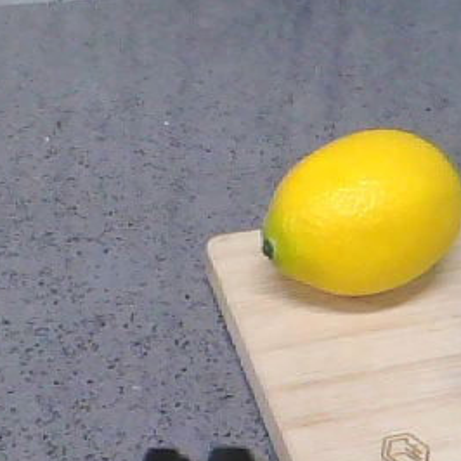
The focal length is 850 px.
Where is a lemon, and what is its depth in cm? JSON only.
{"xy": [363, 215], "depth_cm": 33.2}
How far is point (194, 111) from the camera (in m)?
0.536
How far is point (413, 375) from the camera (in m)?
0.338
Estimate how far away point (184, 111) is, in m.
0.536
